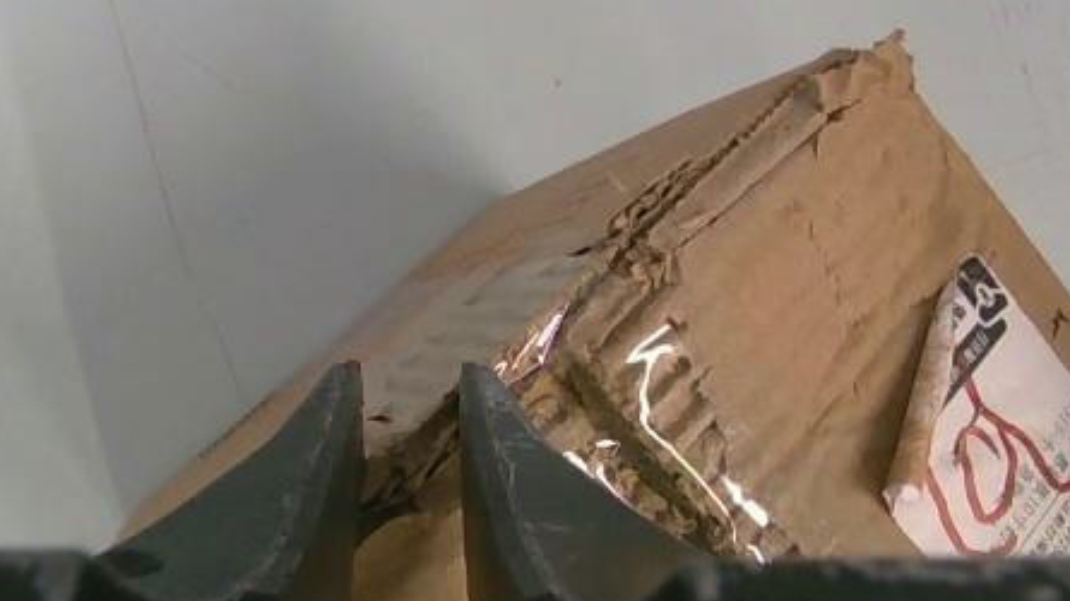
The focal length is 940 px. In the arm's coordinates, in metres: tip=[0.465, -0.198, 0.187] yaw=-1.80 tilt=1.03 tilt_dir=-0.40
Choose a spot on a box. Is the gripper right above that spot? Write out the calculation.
Box: pixel (794, 296)
Spot straight below the gripper: (371, 368)
Offset right in the image ~ 0.072 m
Offset up in the image ~ 0.012 m
Image right, in the arm's axes = (cos(yaw), sin(yaw)) = (cos(-1.80), sin(-1.80)) = (-0.227, -0.974)
Image up, in the arm's axes = (-sin(yaw), cos(yaw)) = (0.974, -0.227)
Move = offset right * image right + offset up * image up = 0.072 * (-0.227, -0.974) + 0.012 * (0.974, -0.227) = (-0.005, -0.073) m
Target = tip + move = (0.465, -0.198) + (-0.005, -0.073) = (0.460, -0.271) m
Length of the move = sqrt((-0.005)**2 + (-0.073)**2) = 0.073 m
Lined up (within 0.02 m)? 0.073 >= 0.02, so no
